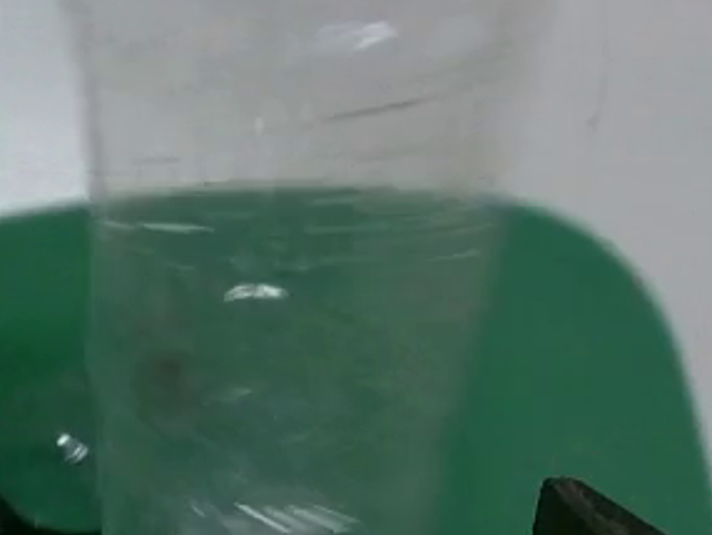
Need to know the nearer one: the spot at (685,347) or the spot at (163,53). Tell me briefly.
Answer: I'd say the spot at (163,53).
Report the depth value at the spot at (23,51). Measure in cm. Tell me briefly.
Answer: Around 44.3 cm.
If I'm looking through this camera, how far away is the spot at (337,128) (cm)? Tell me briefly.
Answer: It's about 49.0 cm away.
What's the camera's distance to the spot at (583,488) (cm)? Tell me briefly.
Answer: It's roughly 13.5 cm from the lens.
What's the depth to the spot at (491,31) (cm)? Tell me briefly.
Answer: Roughly 53.0 cm from the viewpoint.
